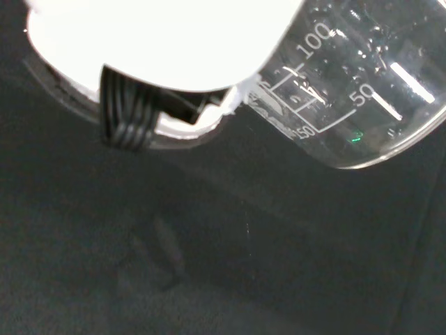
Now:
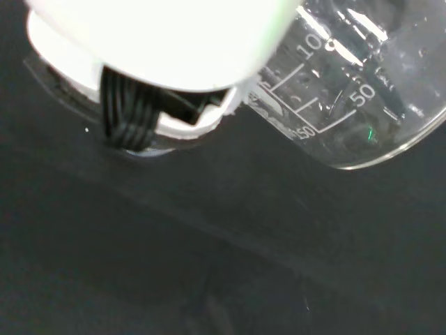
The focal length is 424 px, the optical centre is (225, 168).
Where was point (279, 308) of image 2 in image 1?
[222, 231]
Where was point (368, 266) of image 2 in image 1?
[305, 196]
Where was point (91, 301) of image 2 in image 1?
[34, 222]
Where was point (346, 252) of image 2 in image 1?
[288, 182]
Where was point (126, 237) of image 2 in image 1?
[72, 157]
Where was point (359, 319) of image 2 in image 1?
[292, 242]
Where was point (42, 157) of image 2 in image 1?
out of view
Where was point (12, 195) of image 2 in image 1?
out of view
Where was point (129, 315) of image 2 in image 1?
[76, 236]
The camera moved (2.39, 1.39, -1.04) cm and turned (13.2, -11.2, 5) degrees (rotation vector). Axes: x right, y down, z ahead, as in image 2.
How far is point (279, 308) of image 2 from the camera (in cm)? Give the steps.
Match in image 1: (222, 231)
Lens distortion: small
With the camera's turn undone = (222, 231) rotated by (-13.2, 11.2, -5) degrees = (319, 335)
Disparity in x = 319 - 279 = 40 px
Pixels from centre = 319 - 225 = 94 px
Depth = (focal length * move right - pixels from centre * move ahead) / disparity = (424 * 2.39 - 94 * (-1.04)) / 40 = (1013.36 - (-97.76)) / 40 = 1111.12 / 40 = 27.8 cm
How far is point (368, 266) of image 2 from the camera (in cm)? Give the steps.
Match in image 1: (305, 196)
Lens distortion: small
With the camera's turn undone = (305, 196) rotated by (-13.2, 11.2, -5) degrees = (408, 291)
Disparity in x = 408 - 368 = 40 px
Pixels from centre = 408 - 225 = 183 px
Depth = (focal length * move right - pixels from centre * move ahead) / disparity = (424 * 2.39 - 183 * (-1.04)) / 40 = (1013.36 - (-190.32)) / 40 = 1203.68 / 40 = 30.1 cm
